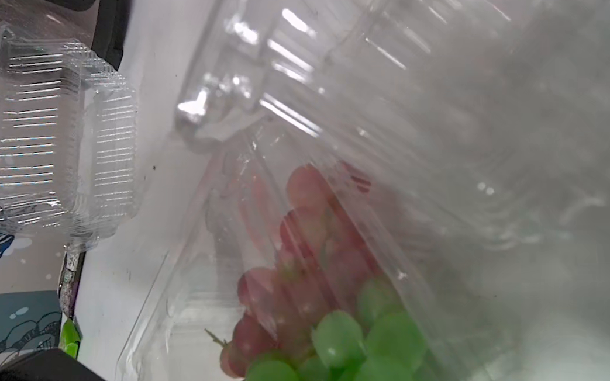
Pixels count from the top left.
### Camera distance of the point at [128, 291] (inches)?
16.3 inches

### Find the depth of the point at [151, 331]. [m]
0.358 meters

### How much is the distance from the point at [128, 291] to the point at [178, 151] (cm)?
15.8 centimeters

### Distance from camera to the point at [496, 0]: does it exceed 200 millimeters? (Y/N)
N

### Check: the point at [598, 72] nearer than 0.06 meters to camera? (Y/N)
N

